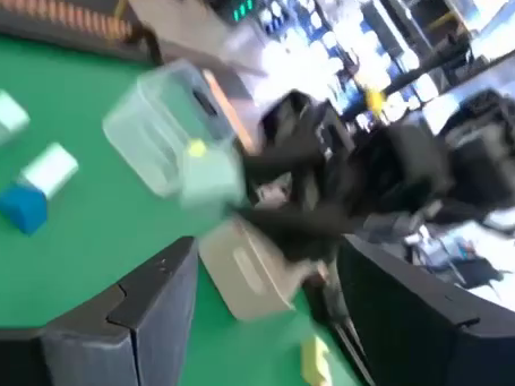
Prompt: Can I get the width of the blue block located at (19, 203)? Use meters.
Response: 0.041 m

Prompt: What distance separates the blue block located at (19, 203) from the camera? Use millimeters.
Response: 312 mm

